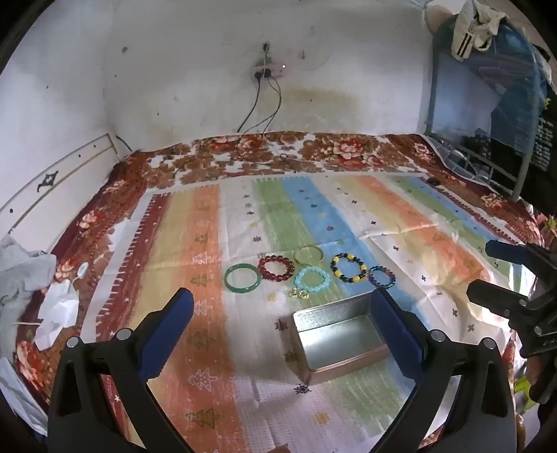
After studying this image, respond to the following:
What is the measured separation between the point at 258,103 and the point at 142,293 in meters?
1.083

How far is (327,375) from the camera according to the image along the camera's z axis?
0.227m

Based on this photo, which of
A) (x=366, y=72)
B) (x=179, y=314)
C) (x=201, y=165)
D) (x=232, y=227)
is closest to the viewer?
(x=179, y=314)

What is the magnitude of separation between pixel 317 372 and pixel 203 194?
649 mm

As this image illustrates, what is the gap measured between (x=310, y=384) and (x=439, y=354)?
255 mm

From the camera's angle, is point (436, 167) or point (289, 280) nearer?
point (289, 280)

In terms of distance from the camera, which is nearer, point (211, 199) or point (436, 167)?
point (211, 199)

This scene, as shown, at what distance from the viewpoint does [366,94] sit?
1.083 meters

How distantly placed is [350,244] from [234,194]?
1.361 ft

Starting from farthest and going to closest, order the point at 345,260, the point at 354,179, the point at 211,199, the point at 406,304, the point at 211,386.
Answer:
the point at 354,179 > the point at 211,199 > the point at 345,260 > the point at 406,304 > the point at 211,386

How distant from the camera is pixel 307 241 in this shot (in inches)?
20.05

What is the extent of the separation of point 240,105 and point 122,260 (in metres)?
0.984

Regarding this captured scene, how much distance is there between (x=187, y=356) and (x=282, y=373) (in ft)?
0.463

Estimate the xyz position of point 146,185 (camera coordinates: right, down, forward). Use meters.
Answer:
(-0.562, -0.176, 0.780)

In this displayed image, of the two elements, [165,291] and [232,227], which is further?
[232,227]

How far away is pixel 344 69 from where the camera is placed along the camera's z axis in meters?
0.982

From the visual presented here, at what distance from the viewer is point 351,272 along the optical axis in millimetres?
428

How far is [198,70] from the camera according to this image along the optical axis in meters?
0.883

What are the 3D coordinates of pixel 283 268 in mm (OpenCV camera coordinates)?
(11, 86, 438)

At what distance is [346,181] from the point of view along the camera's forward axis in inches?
32.38

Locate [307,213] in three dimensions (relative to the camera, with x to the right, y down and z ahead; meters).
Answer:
(0.085, -0.037, 0.614)

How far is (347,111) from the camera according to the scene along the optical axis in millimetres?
1139

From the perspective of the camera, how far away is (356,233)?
1.761ft
